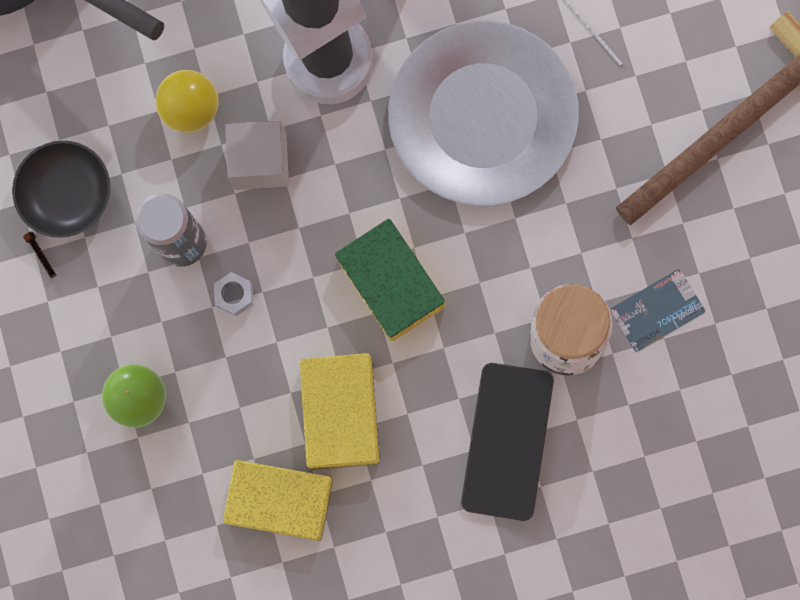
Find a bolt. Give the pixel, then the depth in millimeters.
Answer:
(39, 253), 1987 millimeters

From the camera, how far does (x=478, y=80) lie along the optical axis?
199.9cm

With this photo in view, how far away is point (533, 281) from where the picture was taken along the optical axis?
1967mm

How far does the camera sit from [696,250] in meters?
1.963

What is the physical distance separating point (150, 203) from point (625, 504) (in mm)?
576

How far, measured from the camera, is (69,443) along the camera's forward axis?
6.443ft

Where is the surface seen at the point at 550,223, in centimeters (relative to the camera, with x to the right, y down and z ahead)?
(16.0, -8.1, 197.5)

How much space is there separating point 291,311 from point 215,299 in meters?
0.082

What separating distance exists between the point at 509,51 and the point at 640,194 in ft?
0.692

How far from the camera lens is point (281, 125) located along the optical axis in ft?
6.416

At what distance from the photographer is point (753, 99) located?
1961 millimetres

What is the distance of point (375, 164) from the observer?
6.544 ft

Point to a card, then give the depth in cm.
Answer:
[657, 310], 195.5 cm

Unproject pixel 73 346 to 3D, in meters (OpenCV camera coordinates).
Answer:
(-0.347, 0.049, 1.980)

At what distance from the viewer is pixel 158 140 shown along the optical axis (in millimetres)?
2010

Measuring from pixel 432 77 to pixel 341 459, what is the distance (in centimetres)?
42.2
